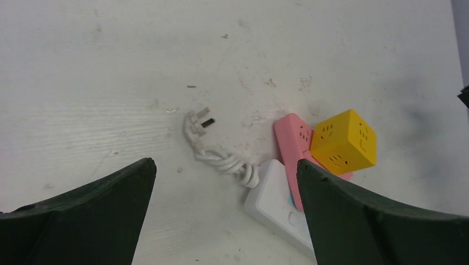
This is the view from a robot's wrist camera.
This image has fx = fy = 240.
How far ahead, along the approach direction, is the pink adapter from the gripper fingers? -> Around 13.1 centimetres.
Current distance from fingertips to the yellow cube? -> Around 20.4 centimetres.
Is the pink adapter on the left or right of the gripper as seen in the photo? -> Right.
